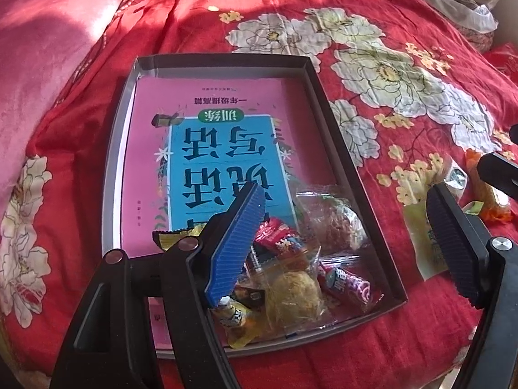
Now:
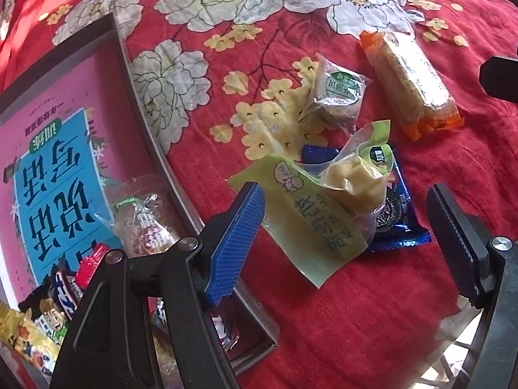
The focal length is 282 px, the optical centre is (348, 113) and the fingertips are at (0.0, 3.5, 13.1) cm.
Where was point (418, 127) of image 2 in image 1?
[489, 213]
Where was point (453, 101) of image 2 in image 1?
[509, 205]
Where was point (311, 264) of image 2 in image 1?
[424, 266]
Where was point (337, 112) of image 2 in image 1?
[453, 191]
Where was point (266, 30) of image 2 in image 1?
[416, 126]
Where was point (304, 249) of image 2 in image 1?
[422, 257]
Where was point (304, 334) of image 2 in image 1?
[406, 309]
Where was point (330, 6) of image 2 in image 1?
[453, 124]
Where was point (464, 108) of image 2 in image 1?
[513, 211]
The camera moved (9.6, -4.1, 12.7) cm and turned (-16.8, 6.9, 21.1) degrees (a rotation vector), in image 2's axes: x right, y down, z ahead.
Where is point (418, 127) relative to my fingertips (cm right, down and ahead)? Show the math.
Match in image 1: (489, 213)
Lens distortion: too large to triangulate
Estimated depth ≈ 19.4 cm
Right of the camera = (x - centre x) · depth / focal length = (418 - 348) · 19.4 / 282 = 4.8 cm
Down from the camera = (y - centre y) · depth / focal length = (127 - 113) · 19.4 / 282 = 1.0 cm
Offset = (right, down, depth) - fingertips = (4.8, 1.0, 19.4) - (0.0, 3.5, 13.1) = (4.8, -2.5, 6.3) cm
Is that point where the fingertips would close? no
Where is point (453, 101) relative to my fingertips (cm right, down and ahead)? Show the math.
Match in image 1: (509, 205)
Lens distortion: too large to triangulate
Estimated depth ≈ 20.7 cm
Right of the camera ≈ 8.2 cm
Down from the camera ≈ -0.9 cm
Offset = (right, down, depth) - fingertips = (8.2, -0.9, 20.7) - (0.0, 3.5, 13.1) = (8.2, -4.4, 7.6) cm
Is that point where the fingertips would close? no
